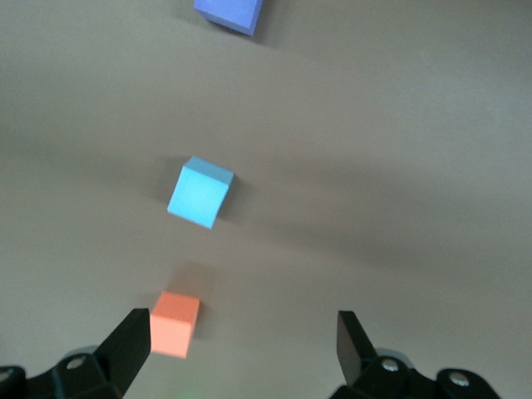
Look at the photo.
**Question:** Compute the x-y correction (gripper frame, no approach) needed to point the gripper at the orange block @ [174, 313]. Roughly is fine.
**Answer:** Left: 12 centimetres, down: 14 centimetres

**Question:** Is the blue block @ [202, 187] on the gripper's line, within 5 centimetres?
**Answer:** No

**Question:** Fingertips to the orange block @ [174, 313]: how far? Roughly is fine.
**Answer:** 35 centimetres

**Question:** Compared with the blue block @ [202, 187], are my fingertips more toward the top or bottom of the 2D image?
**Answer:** Bottom

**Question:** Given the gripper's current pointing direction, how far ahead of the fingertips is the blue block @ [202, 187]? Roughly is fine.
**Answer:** 23 centimetres

